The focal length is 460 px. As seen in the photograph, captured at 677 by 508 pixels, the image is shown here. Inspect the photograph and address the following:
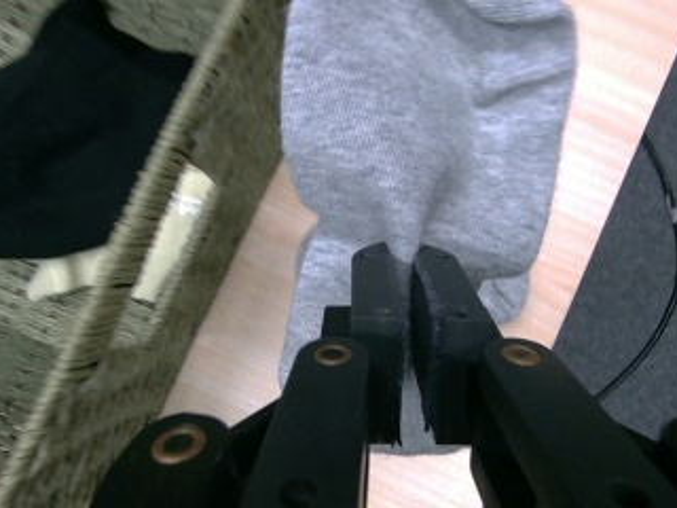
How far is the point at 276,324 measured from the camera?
27.2 centimetres

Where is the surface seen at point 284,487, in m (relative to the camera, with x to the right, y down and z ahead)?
(-0.006, 0.024, 0.048)

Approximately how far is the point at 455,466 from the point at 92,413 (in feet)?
0.622

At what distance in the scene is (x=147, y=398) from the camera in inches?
9.47

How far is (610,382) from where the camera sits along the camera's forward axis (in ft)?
2.853

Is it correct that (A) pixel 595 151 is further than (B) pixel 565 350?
No

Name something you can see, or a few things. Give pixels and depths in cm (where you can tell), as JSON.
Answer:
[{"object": "black sock", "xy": [47, 159], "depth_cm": 25.0}, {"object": "cable", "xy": [665, 324]}, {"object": "grey sock", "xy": [424, 138]}]

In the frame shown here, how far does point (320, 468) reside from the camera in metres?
0.050

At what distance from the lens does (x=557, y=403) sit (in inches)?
2.31

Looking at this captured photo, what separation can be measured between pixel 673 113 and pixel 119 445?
1.081m

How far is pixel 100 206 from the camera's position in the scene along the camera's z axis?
0.837ft

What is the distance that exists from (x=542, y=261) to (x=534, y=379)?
0.714 feet

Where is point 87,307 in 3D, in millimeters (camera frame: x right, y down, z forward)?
(-84, 18, 158)

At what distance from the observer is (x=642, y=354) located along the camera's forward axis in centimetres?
86.1

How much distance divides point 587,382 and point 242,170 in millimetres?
896

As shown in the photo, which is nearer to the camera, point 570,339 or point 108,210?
point 108,210

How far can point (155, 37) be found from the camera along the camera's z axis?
0.284m

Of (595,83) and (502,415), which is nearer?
(502,415)
